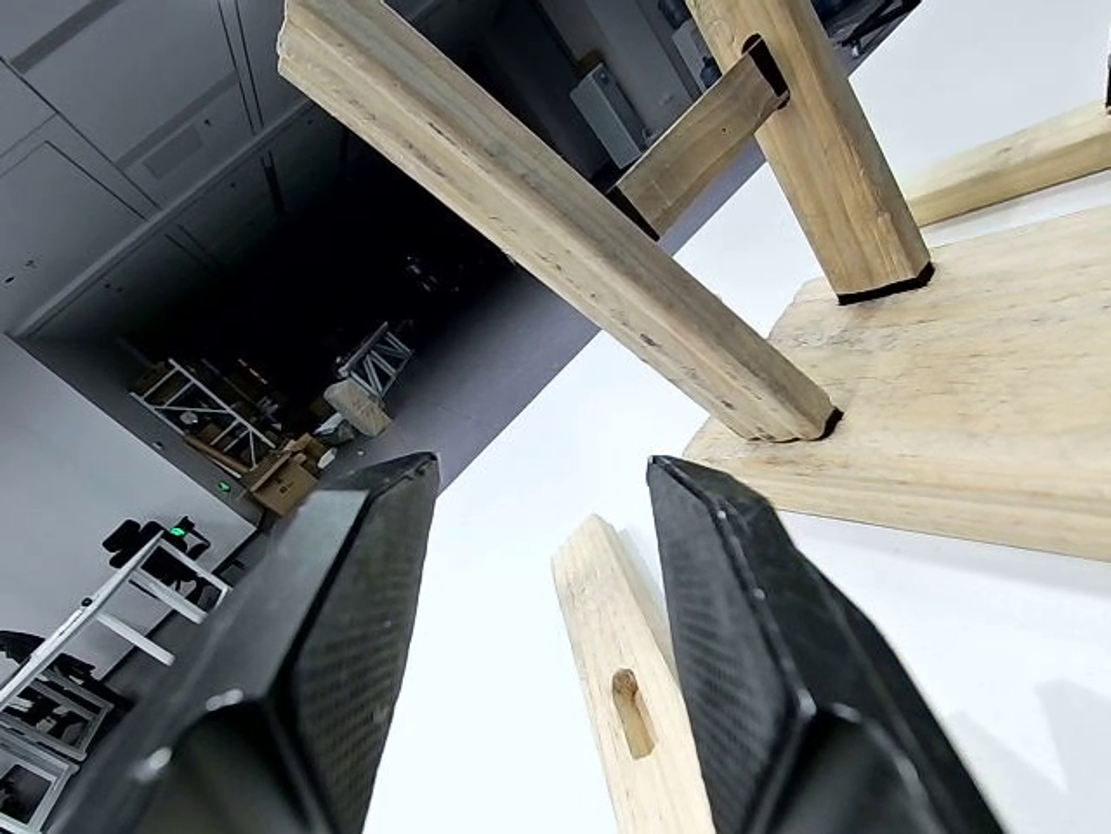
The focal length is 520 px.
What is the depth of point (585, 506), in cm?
32.0
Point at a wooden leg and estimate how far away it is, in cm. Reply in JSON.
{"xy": [349, 52], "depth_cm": 13.8}
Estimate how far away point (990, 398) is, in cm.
16.3
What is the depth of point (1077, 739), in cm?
11.2
